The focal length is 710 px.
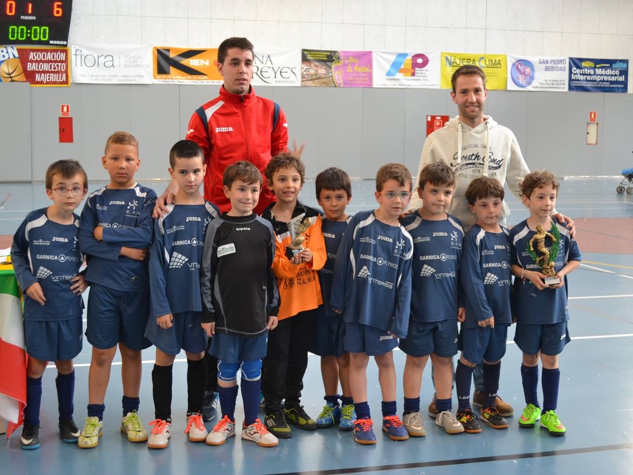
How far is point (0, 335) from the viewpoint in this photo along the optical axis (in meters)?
3.82

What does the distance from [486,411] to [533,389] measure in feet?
0.96

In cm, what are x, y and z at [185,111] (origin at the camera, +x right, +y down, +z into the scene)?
(-372, -357, 2017)

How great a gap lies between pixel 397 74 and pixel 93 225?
1853 centimetres

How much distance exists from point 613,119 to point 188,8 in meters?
13.8

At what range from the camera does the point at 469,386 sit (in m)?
4.03

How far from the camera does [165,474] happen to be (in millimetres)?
3358

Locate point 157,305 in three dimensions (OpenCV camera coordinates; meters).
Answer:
(-0.82, 0.35, 3.65)

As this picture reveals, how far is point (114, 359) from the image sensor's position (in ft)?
17.2

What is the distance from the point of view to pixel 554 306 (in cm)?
392

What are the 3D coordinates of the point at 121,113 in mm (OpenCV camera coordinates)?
(-5430, -3452, 19769)

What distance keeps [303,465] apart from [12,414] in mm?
1544

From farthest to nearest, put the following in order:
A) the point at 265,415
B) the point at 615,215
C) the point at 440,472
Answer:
1. the point at 615,215
2. the point at 265,415
3. the point at 440,472

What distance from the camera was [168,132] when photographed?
2018cm

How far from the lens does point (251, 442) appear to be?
12.3 feet

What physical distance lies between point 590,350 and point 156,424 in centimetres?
334

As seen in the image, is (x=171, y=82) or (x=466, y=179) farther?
(x=171, y=82)

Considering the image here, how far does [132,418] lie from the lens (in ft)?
12.5

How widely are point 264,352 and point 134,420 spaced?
79 cm

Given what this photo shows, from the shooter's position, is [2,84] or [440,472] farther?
[2,84]

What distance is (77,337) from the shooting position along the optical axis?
148 inches

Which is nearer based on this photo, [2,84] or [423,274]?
[423,274]

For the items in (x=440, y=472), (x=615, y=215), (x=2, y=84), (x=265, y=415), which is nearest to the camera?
(x=440, y=472)
